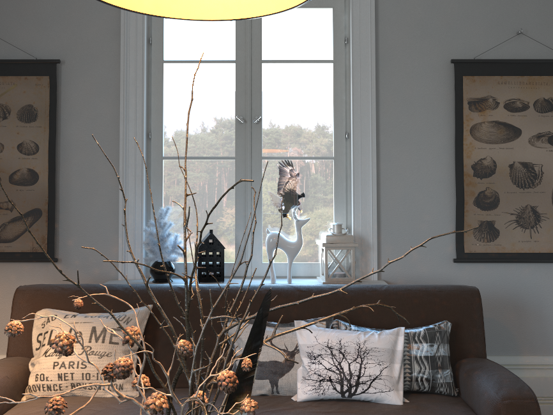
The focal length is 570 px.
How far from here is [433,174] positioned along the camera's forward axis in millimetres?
3172

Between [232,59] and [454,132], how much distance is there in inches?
51.5

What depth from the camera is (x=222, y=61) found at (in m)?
3.21

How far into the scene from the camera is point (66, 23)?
3177mm

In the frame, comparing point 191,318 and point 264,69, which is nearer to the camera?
point 191,318

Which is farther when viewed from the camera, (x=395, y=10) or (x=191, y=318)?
(x=395, y=10)

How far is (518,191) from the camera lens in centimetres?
313

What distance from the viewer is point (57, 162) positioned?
319cm

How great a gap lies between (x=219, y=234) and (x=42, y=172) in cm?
105

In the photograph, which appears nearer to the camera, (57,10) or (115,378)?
(115,378)

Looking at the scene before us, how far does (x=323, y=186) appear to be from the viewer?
322 cm

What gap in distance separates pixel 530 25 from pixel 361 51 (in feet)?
3.11

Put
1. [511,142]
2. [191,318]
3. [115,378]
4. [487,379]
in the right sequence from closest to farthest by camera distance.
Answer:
[115,378]
[487,379]
[191,318]
[511,142]

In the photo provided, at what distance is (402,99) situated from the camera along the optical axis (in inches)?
125

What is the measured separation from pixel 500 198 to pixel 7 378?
2.59 m

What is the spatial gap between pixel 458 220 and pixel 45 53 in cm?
249

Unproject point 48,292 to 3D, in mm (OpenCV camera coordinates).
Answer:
(-1059, 394, 2612)

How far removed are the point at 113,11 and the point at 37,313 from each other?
171 centimetres

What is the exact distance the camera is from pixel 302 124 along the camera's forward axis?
10.5 ft

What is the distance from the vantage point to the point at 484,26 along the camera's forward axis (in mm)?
3167

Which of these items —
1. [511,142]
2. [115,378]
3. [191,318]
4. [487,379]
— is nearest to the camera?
[115,378]

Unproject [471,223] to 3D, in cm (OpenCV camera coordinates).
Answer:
(108, 9, 315)

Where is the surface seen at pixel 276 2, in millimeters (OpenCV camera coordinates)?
(-1, -453, 1253)
